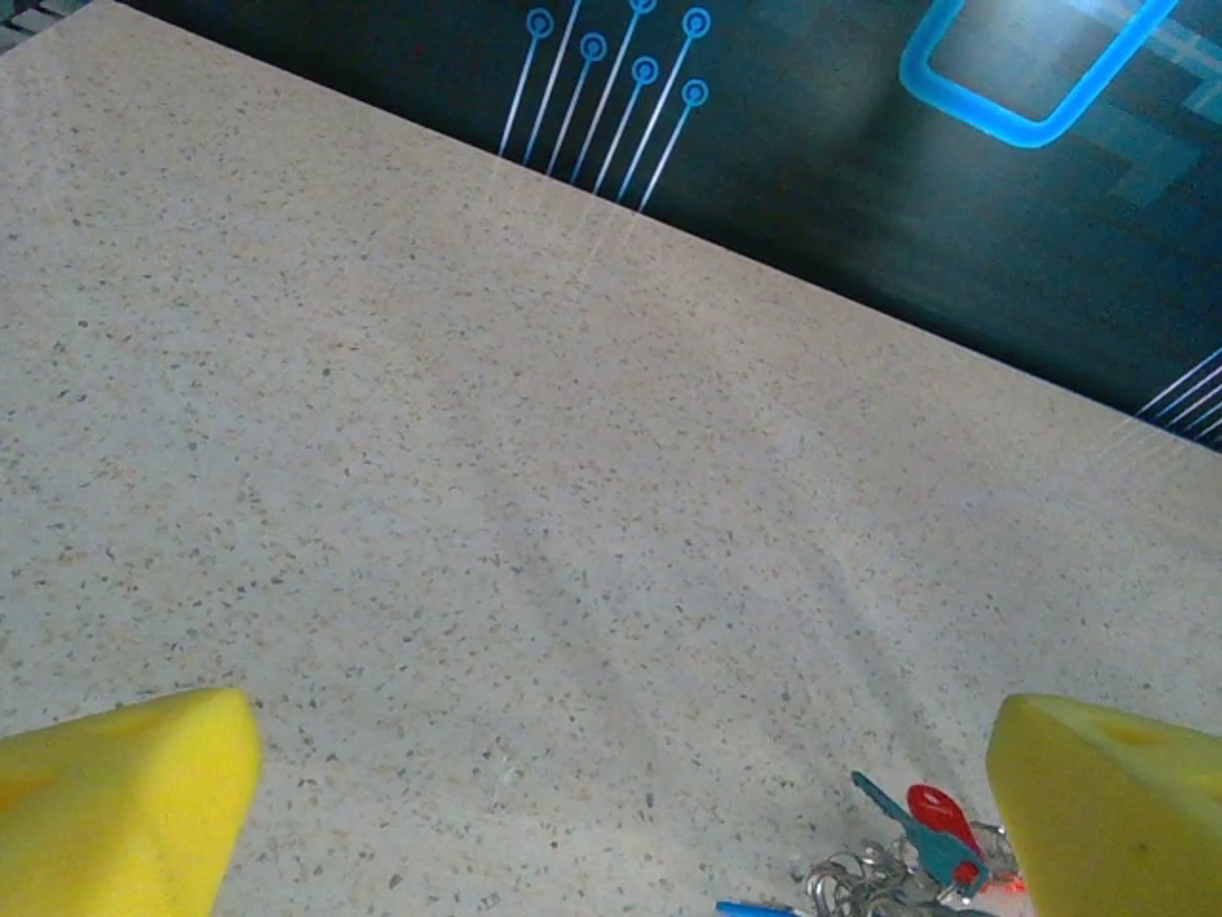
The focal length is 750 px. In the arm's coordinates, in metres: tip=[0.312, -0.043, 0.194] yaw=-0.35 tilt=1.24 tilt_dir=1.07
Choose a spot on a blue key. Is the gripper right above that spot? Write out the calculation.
Blue key: pixel (940, 851)
Going straight down, the gripper lands: below the image
Offset right in the image ≈ 0.198 m
Offset up in the image ≈ 0.044 m
Image right, in the arm's axes = (cos(yaw), sin(yaw)) = (cos(-0.35), sin(-0.35)) = (0.939, -0.343)
Image up, in the arm's axes = (-sin(yaw), cos(yaw)) = (0.343, 0.939)
Move = offset right × image right + offset up × image up = 0.198 × (0.939, -0.343) + 0.044 × (0.343, 0.939) = (0.201, -0.027) m
Target = tip + move = (0.312, -0.043) + (0.201, -0.027) = (0.513, -0.070) m
Distance to move = √(0.201² + (-0.027)²) = 0.203 m
Lined up (within 0.02 m)? 0.203 ≥ 0.02, so no
